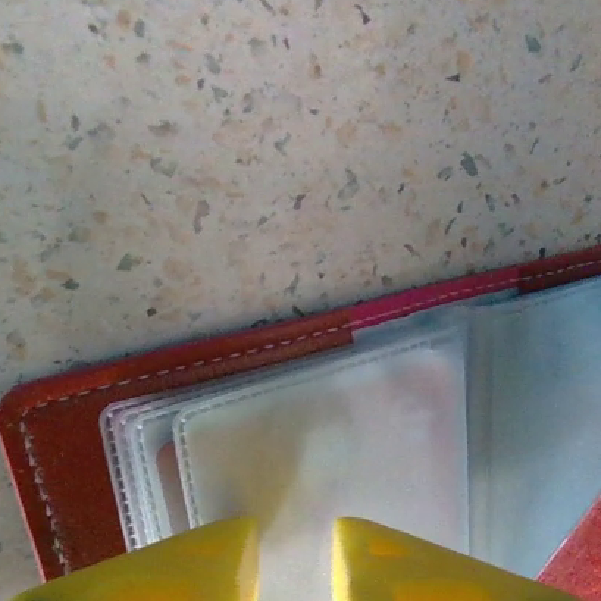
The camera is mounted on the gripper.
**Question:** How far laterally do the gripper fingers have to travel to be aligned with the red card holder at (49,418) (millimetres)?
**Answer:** left 36 millimetres

